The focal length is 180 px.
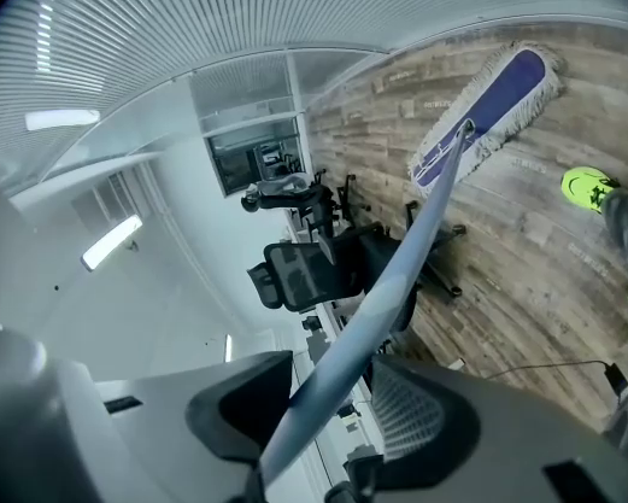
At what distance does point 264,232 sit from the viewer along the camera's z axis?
420.9cm

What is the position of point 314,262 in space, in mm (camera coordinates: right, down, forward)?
(-1, 73, 1223)

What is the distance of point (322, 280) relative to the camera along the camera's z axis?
127.3cm

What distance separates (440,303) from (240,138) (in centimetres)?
439.9

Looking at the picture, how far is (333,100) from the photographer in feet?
6.092

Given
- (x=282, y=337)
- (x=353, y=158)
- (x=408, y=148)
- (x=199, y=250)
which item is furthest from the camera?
(x=282, y=337)

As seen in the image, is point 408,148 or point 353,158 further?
point 353,158

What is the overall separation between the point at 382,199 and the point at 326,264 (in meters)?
0.890

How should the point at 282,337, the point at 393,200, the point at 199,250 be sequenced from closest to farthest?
the point at 393,200
the point at 199,250
the point at 282,337

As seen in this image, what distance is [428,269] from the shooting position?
108.6 cm

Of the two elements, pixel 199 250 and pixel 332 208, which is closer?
pixel 332 208

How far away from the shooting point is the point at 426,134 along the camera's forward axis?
0.888 metres

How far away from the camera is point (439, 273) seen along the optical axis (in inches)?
44.27

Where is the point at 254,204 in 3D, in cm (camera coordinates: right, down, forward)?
(-60.3, -48.2, 181.4)

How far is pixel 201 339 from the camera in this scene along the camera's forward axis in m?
3.645

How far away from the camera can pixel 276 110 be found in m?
3.189

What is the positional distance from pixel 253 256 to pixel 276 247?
3427 mm

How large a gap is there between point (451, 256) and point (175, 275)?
189.21 inches

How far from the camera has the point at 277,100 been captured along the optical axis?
3.100 meters

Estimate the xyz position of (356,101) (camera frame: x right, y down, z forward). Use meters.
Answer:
(0.368, -1.424, 1.447)

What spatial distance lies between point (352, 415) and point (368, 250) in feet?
6.017

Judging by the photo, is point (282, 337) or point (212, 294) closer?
point (212, 294)

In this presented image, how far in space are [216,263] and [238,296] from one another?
3.744 ft
